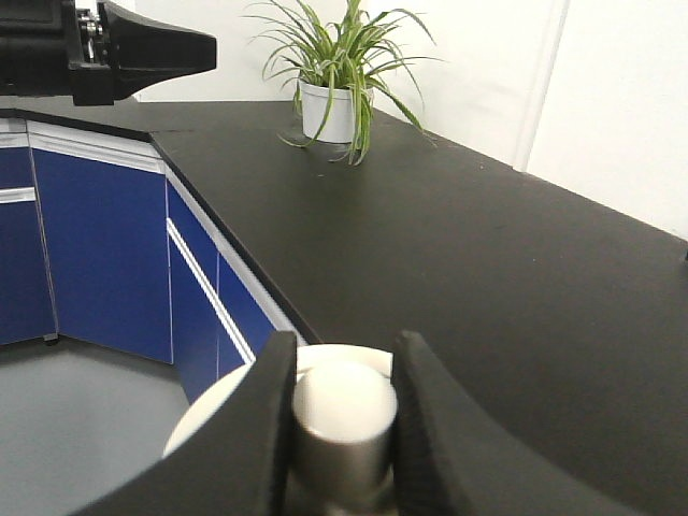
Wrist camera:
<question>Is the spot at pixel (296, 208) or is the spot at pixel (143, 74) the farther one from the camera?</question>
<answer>the spot at pixel (296, 208)</answer>
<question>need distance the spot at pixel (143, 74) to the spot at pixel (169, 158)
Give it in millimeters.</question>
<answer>about 754 millimetres</answer>
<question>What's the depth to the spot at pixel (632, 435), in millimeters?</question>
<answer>about 503 millimetres</answer>
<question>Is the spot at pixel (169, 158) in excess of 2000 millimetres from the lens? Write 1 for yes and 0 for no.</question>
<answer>0</answer>
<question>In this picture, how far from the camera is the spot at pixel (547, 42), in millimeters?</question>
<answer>about 1120 millimetres</answer>
